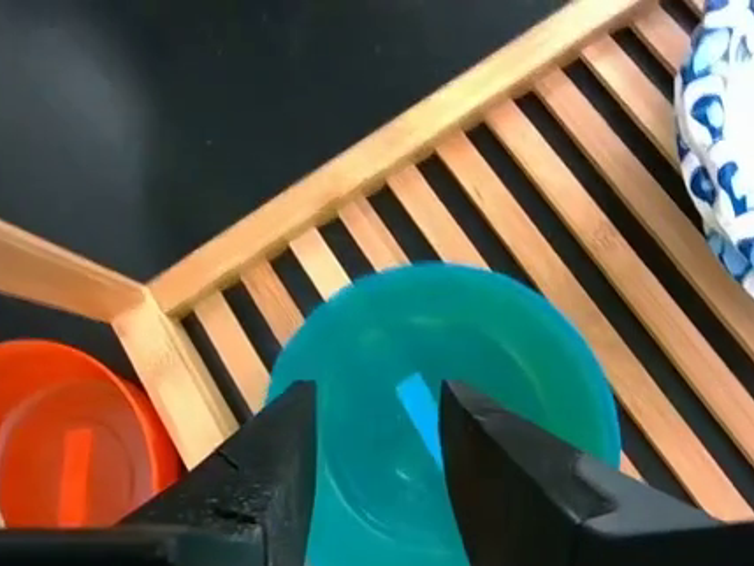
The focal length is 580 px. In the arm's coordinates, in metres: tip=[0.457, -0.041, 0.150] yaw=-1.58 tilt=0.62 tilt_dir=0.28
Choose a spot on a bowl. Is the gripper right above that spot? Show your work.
Bowl: at (431, 324)
Where the gripper would land: (431, 436)
Error right in the picture ≈ 0.003 m
Error up in the picture ≈ 0.040 m
Picture right, in the arm's axes = (cos(yaw), sin(yaw)) = (cos(-1.58), sin(-1.58)) = (-0.009, -1.000)
Picture up, in the arm's axes = (-sin(yaw), cos(yaw)) = (1.000, -0.009)
Move = error right × picture right + error up × picture up = 0.003 × (-0.009, -1.000) + 0.040 × (1.000, -0.009) = (0.040, -0.003) m
New position = tip + move = (0.457, -0.041) + (0.040, -0.003) = (0.497, -0.044) m
Distance to move = √(0.040² + (-0.003)²) = 0.040 m
Lined up (within 0.02 m)? 0.040 ≥ 0.02, so no
